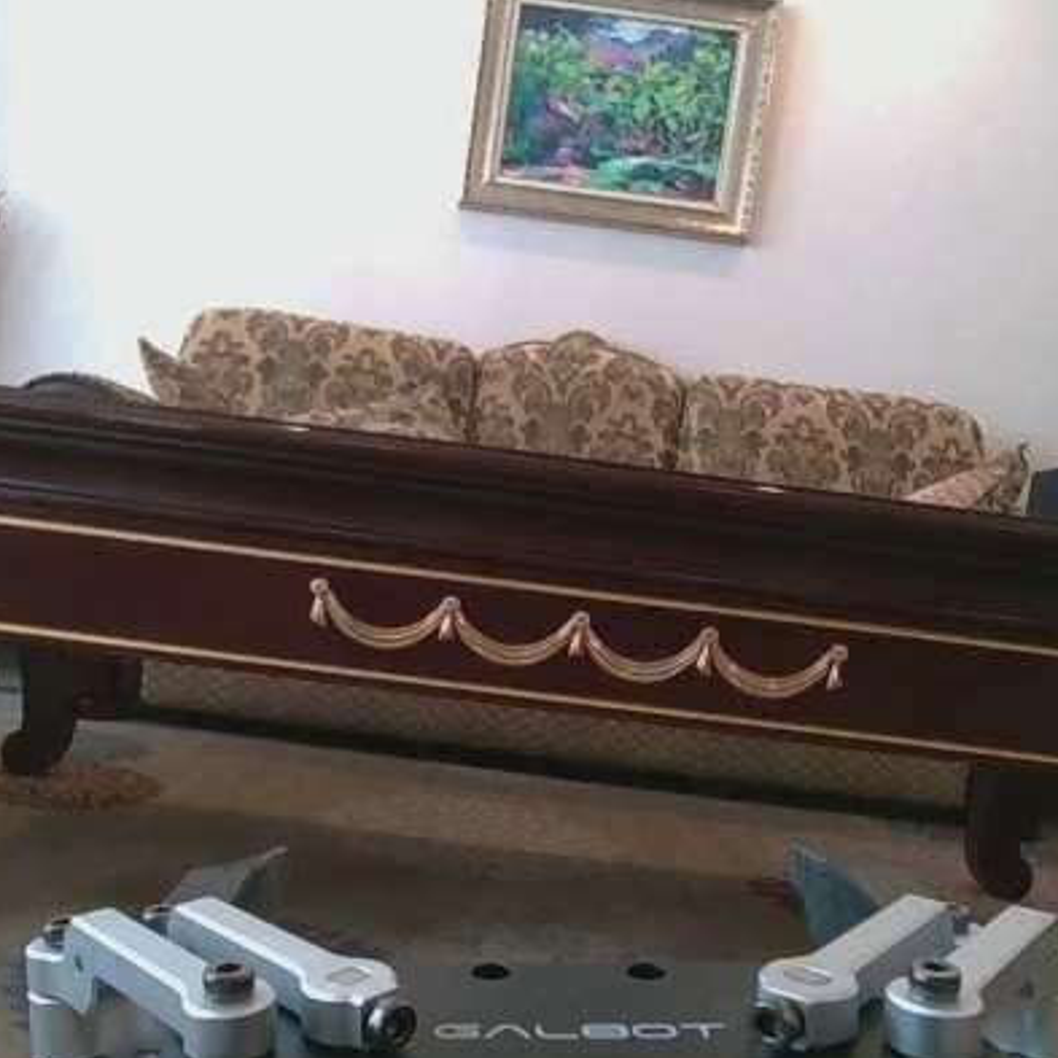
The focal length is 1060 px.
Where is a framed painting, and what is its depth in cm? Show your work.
Position in the image: (625, 90)
Endpoints: (480, 83), (766, 121)
Apparent span = √((766 − 480)² + (121 − 83)²) = 289 px
Real span ≈ 78.3 cm
Distance = focal length × real span / apparent span = 1060 × 78.3 / 289 = 287.2 cm
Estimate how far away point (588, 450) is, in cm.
258.0
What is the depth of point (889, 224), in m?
2.879
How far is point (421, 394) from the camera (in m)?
2.595
